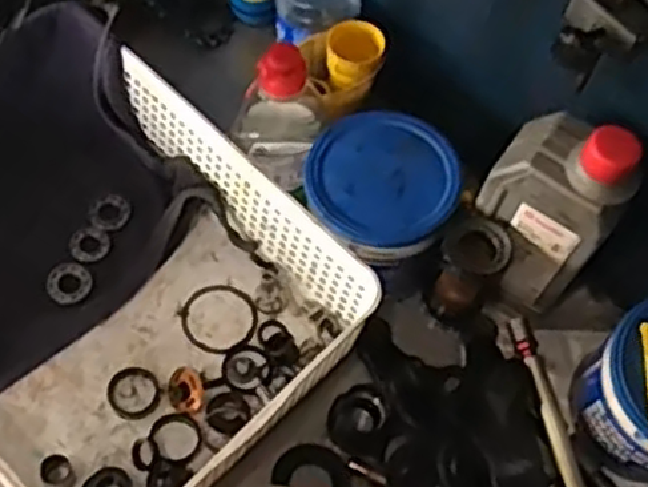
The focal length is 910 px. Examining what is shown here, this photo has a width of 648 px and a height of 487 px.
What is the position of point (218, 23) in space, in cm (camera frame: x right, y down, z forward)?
(-8.9, -18.6, 76.2)

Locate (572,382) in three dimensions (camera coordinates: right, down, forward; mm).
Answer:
(172, 96, 633)

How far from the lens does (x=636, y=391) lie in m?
0.550

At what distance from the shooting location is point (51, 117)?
0.659 metres

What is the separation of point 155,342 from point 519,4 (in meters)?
0.338

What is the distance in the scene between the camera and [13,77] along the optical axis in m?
0.645

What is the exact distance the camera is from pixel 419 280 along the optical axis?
0.649 meters

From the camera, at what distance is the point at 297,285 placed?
2.128 ft

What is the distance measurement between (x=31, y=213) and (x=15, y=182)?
25mm

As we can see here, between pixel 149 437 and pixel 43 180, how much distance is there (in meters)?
0.204

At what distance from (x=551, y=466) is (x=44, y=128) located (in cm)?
42.5

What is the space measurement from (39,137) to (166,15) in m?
0.163

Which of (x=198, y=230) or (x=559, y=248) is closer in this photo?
(x=559, y=248)

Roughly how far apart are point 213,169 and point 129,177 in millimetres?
68

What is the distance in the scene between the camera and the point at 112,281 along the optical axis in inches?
25.18

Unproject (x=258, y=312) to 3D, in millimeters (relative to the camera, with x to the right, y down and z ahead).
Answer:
(-46, 49, 643)

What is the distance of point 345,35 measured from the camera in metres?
0.644

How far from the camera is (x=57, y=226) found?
2.117 ft

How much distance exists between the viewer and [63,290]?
2.067 ft

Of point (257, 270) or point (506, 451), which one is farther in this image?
point (257, 270)

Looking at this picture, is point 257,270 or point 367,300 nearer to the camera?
point 367,300
